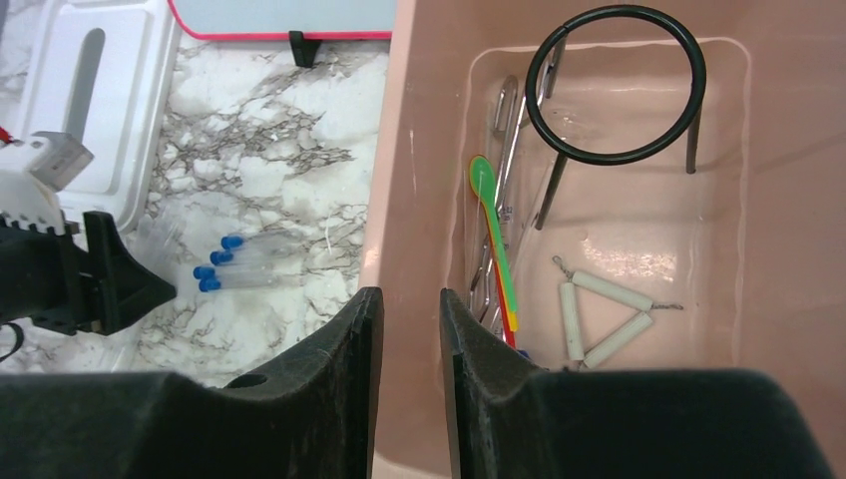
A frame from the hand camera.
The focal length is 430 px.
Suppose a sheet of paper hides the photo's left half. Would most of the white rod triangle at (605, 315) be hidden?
no
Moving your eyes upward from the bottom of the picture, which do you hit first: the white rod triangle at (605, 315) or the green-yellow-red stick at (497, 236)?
the white rod triangle
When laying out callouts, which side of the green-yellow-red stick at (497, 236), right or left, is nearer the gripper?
left
